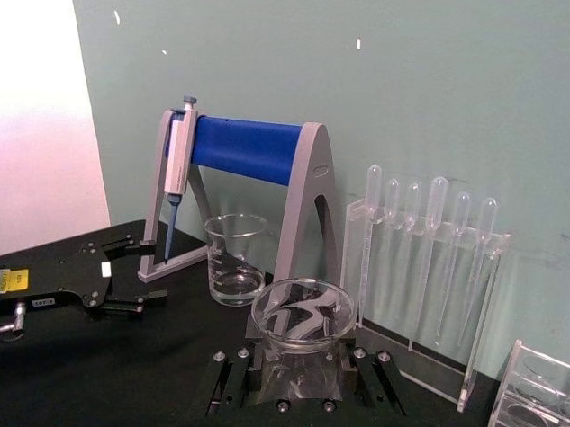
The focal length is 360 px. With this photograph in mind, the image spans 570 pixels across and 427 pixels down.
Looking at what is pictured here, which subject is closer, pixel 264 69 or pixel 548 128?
pixel 548 128

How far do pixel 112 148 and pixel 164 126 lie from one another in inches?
19.22

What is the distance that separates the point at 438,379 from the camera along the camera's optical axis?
1.287 ft

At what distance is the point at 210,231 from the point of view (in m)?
0.490

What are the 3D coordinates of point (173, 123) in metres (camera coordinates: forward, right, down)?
(0.486, -0.154, -0.124)

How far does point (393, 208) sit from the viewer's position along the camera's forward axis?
1.237 feet

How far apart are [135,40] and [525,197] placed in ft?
2.464

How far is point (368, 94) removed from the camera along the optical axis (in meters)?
0.420

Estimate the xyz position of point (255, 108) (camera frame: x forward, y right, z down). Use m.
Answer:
(0.551, -0.046, -0.164)

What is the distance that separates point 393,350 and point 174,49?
0.621 meters

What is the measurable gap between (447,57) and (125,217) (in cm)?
90.0

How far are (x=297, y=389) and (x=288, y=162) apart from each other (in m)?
0.289

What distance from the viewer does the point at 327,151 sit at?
0.396 meters

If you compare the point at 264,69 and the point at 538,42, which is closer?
the point at 538,42

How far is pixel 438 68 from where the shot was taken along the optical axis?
1.187ft

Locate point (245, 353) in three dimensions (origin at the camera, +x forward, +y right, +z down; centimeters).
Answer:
(13.8, -1.6, 5.5)

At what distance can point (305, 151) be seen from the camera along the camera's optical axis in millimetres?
377

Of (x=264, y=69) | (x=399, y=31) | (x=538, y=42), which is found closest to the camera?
(x=538, y=42)

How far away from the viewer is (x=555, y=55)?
0.982ft

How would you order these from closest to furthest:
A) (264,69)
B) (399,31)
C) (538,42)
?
(538,42) < (399,31) < (264,69)

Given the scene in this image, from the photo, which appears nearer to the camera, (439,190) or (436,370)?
(439,190)

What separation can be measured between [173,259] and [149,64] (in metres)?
0.405

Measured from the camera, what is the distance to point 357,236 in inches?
16.33
